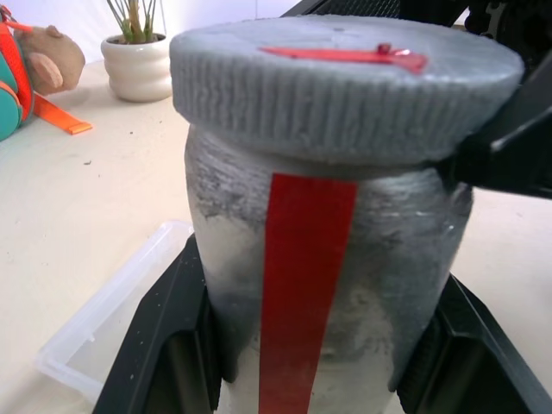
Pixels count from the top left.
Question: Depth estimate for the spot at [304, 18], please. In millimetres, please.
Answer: Maybe 79 millimetres.

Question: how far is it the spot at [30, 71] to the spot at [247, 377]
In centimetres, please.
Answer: I'd say 46.4 centimetres.

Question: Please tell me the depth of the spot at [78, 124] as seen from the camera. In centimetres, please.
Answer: Looks like 42.7 centimetres.

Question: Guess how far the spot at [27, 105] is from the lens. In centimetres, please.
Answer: It's roughly 39.0 centimetres from the lens.

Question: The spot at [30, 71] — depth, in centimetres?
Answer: 38.5 centimetres or so.

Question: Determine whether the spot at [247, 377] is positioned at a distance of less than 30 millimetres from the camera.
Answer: No

